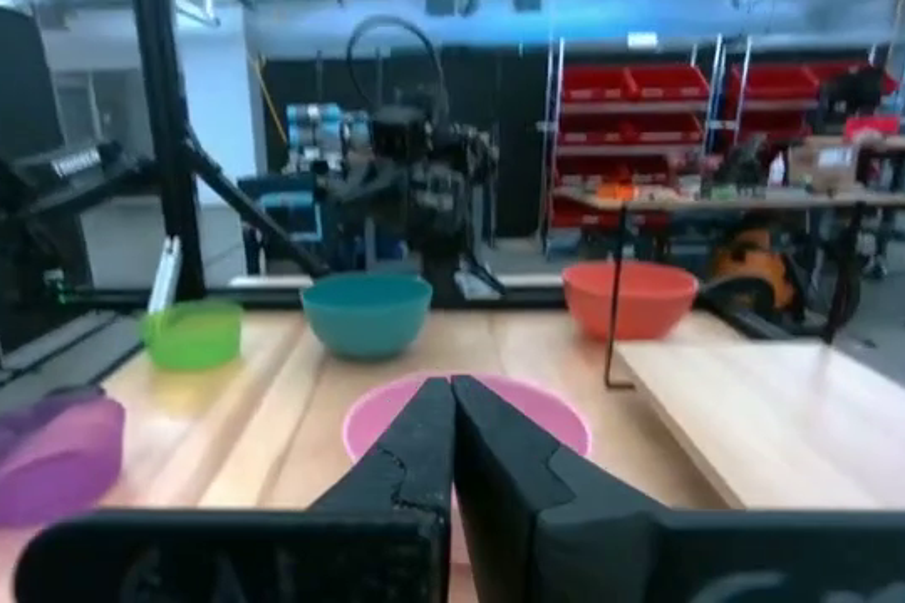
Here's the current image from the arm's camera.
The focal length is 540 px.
With the camera unmoved, the horizontal direction the green bowl at <191, 334> must move in to be centred is right.
The horizontal direction the green bowl at <191, 334> must move in the image to reach the pink bowl at <374, 411> is right.
Moving the teal bowl at <354, 325> over to the green bowl at <191, 334> requires a horizontal shift in the frame to the left.
Pushing the pink bowl at <374, 411> to the teal bowl at <354, 325> moves it, in depth from the camera, farther
the pink bowl at <374, 411> is the destination; in depth from the camera, the green bowl at <191, 334> goes closer
